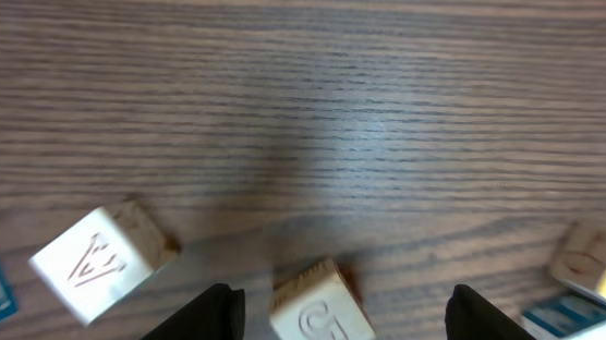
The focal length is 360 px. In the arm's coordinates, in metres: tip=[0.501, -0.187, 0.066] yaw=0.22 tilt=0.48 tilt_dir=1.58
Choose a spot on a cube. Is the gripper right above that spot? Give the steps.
Cube: pixel (318, 320)
Where the gripper would land: (318, 267)
Offset right in the image ≈ 0.000 m
Offset up in the image ≈ -0.017 m
Image right, in the arm's axes = (cos(yaw), sin(yaw)) = (cos(0.22), sin(0.22)) = (0.976, 0.218)
Image up, in the arm's axes = (-sin(yaw), cos(yaw)) = (-0.218, 0.976)
Move = offset right × image right + offset up × image up = 0.000 × (0.976, 0.218) + (-0.017) × (-0.218, 0.976) = (0.004, -0.017) m
New position = tip + move = (0.501, -0.187) + (0.004, -0.017) = (0.505, -0.204) m
Distance to move = √(0.004² + (-0.017)²) = 0.017 m
Lined up (within 0.02 m)? 0.017 < 0.02, so yes
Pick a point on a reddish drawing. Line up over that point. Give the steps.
Reddish drawing: pixel (100, 262)
Where the gripper would land: (318, 267)
Offset right in the image ≈ -0.077 m
Offset up in the image ≈ 0.005 m
Image right, in the arm's axes = (cos(yaw), sin(yaw)) = (cos(0.22), sin(0.22)) = (0.976, 0.218)
Image up, in the arm's axes = (-sin(yaw), cos(yaw)) = (-0.218, 0.976)
Move = offset right × image right + offset up × image up = -0.077 × (0.976, 0.218) + 0.005 × (-0.218, 0.976) = (-0.076, -0.012) m
New position = tip + move = (0.501, -0.187) + (-0.076, -0.012) = (0.425, -0.199) m
Distance to move = √((-0.076)² + (-0.012)²) = 0.077 m
Lined up before moving (within 0.02 m)? 0.077 ≥ 0.02, so no
